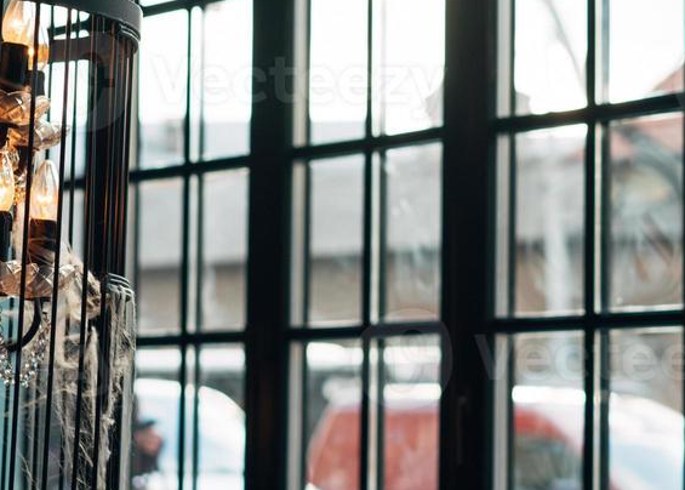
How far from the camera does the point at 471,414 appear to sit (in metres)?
4.25

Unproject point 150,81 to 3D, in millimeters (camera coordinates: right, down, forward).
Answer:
(-557, -475, 5393)

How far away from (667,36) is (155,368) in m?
2.03

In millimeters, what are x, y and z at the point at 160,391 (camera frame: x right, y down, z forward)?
(-513, 411, 5298)

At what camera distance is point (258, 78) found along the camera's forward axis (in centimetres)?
492

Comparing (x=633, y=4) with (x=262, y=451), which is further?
(x=262, y=451)

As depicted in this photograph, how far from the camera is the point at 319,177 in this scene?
4835mm

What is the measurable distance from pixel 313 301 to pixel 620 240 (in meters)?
1.03

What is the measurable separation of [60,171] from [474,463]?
2027 mm

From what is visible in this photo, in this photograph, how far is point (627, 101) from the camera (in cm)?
396

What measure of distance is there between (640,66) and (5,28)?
1.90m

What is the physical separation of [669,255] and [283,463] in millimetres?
1303

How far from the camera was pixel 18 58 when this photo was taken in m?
2.41

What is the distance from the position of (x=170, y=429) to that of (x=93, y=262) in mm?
1948

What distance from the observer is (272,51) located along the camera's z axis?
4880 millimetres

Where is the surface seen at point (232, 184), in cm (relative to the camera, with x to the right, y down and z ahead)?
(-30, -17, 512)

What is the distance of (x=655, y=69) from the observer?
12.9ft

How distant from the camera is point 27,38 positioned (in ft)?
8.01

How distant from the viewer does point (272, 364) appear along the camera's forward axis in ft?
15.9
